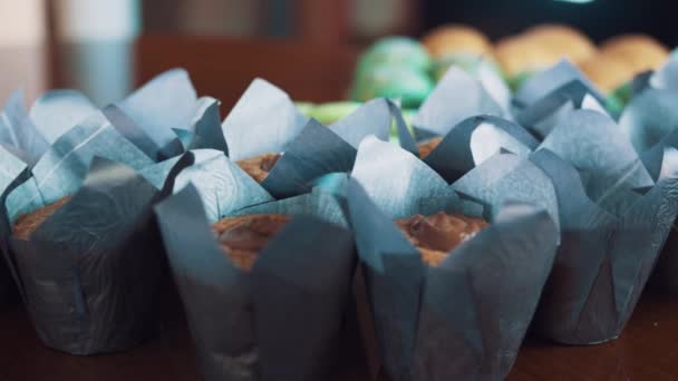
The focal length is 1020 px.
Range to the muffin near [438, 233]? about 404 mm
